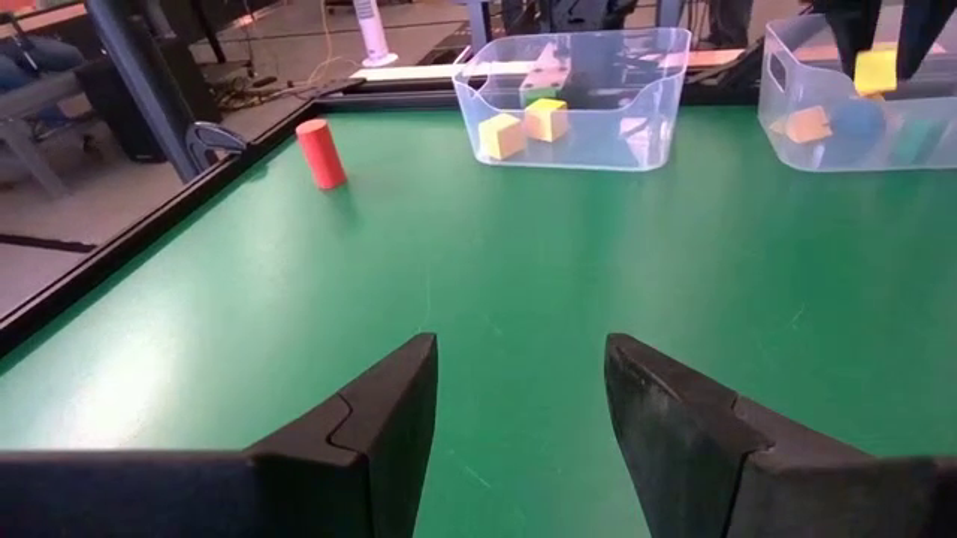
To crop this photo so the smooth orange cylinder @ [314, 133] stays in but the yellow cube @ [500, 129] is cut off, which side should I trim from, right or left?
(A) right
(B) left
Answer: (A)
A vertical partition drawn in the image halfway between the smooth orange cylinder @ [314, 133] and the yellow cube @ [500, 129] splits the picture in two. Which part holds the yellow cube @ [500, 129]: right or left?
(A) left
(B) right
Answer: (B)
